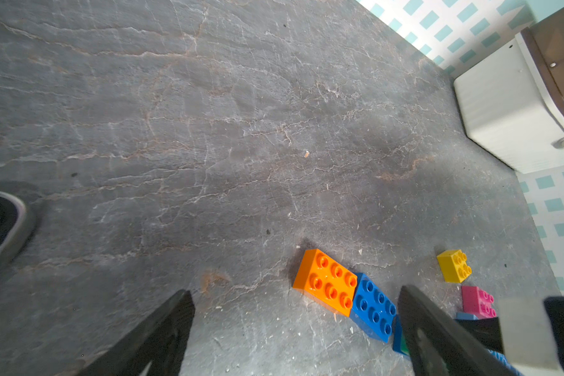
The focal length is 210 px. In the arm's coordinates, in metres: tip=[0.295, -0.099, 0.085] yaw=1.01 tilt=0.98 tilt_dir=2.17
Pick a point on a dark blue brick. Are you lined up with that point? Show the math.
Dark blue brick: at (373, 310)
Spot straight below the gripper: (240, 293)
Gap right in the image ≈ 0.116 m
Gap up in the image ≈ -0.016 m
Image right, in the arm's axes = (cos(yaw), sin(yaw)) = (cos(1.01), sin(1.01)) = (0.532, 0.847)
Image up, in the arm's axes = (-sin(yaw), cos(yaw)) = (-0.847, 0.532)
Move = gap right * image right + gap up * image up = 0.116 * (0.532, 0.847) + (-0.016) * (-0.847, 0.532) = (0.075, 0.090) m
Target = tip + move = (0.295, -0.099) + (0.075, 0.090) = (0.370, -0.009) m
Distance to move = sqrt(0.075^2 + 0.090^2) = 0.117 m
Lined up (within 0.02 m)? 0.117 >= 0.02, so no
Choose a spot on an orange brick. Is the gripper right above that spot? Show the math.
Orange brick: at (325, 281)
Spot straight below the gripper: (240, 293)
Gap right in the image ≈ 0.063 m
Gap up in the image ≈ 0.007 m
Image right, in the arm's axes = (cos(yaw), sin(yaw)) = (cos(1.01), sin(1.01)) = (0.532, 0.847)
Image up, in the arm's axes = (-sin(yaw), cos(yaw)) = (-0.847, 0.532)
Move = gap right * image right + gap up * image up = 0.063 * (0.532, 0.847) + 0.007 * (-0.847, 0.532) = (0.028, 0.057) m
Target = tip + move = (0.295, -0.099) + (0.028, 0.057) = (0.323, -0.042) m
Distance to move = sqrt(0.028^2 + 0.057^2) = 0.064 m
Lined up (within 0.02 m)? 0.064 >= 0.02, so no
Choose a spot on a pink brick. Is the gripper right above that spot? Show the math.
Pink brick: at (477, 298)
Spot straight below the gripper: (240, 293)
Gap right in the image ≈ 0.316 m
Gap up in the image ≈ -0.016 m
Image right, in the arm's axes = (cos(yaw), sin(yaw)) = (cos(1.01), sin(1.01)) = (0.532, 0.847)
Image up, in the arm's axes = (-sin(yaw), cos(yaw)) = (-0.847, 0.532)
Move = gap right * image right + gap up * image up = 0.316 * (0.532, 0.847) + (-0.016) * (-0.847, 0.532) = (0.182, 0.259) m
Target = tip + move = (0.295, -0.099) + (0.182, 0.259) = (0.477, 0.160) m
Distance to move = sqrt(0.182^2 + 0.259^2) = 0.317 m
Lined up (within 0.02 m)? 0.317 >= 0.02, so no
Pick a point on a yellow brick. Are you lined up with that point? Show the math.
Yellow brick: at (456, 269)
Spot straight below the gripper: (240, 293)
Gap right in the image ≈ 0.275 m
Gap up in the image ≈ 0.018 m
Image right, in the arm's axes = (cos(yaw), sin(yaw)) = (cos(1.01), sin(1.01)) = (0.532, 0.847)
Image up, in the arm's axes = (-sin(yaw), cos(yaw)) = (-0.847, 0.532)
Move = gap right * image right + gap up * image up = 0.275 * (0.532, 0.847) + 0.018 * (-0.847, 0.532) = (0.131, 0.243) m
Target = tip + move = (0.295, -0.099) + (0.131, 0.243) = (0.426, 0.144) m
Distance to move = sqrt(0.131^2 + 0.243^2) = 0.276 m
Lined up (within 0.02 m)? 0.276 >= 0.02, so no
